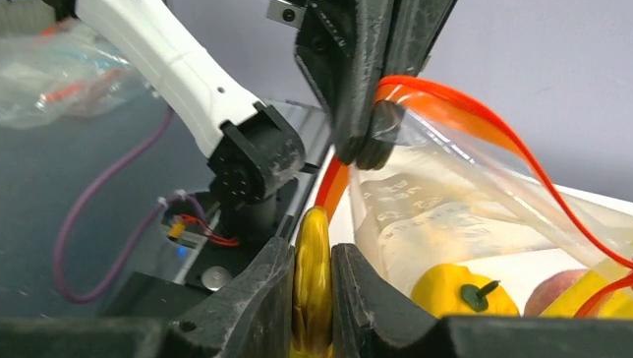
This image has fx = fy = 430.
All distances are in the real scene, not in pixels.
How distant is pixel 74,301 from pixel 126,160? 22.3 cm
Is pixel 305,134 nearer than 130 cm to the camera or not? Yes
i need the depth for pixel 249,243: 48.2 cm
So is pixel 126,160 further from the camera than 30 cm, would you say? Yes
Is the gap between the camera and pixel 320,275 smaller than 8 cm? No
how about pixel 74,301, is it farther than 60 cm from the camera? No
